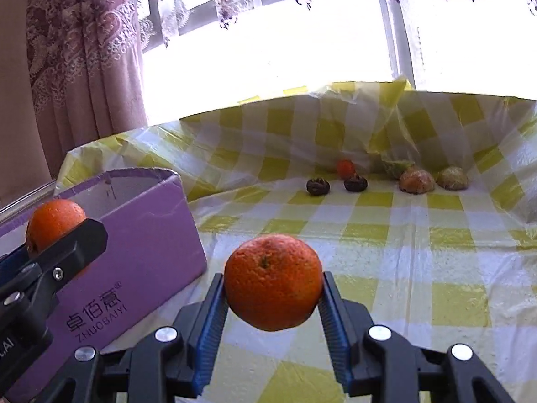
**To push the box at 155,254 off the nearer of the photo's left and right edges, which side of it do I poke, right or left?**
right

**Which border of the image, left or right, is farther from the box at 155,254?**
right

